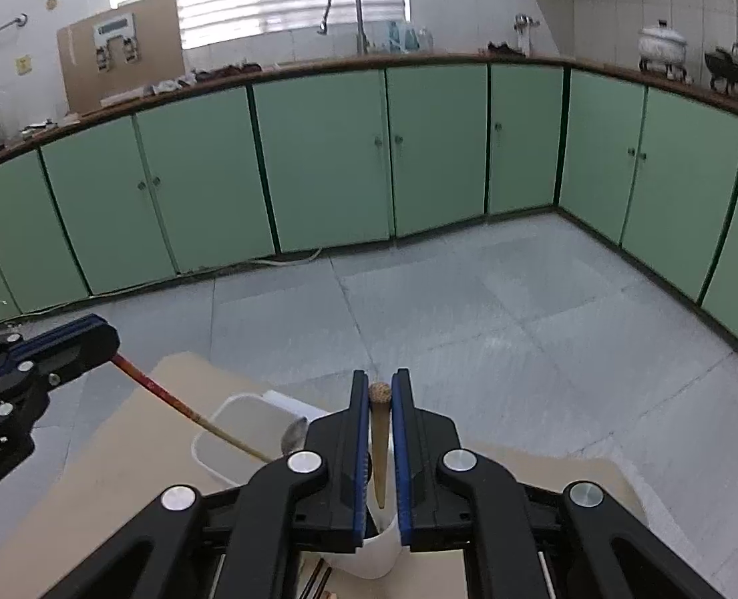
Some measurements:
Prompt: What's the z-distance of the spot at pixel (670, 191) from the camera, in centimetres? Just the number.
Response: 114.3

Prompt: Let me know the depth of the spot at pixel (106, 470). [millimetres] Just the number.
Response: 357

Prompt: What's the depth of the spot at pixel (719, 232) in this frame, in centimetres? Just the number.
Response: 96.4

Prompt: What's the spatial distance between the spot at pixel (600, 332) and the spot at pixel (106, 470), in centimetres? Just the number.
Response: 131.8

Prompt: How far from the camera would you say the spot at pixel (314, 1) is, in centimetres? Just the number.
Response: 150.6

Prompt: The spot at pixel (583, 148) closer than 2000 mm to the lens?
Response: yes

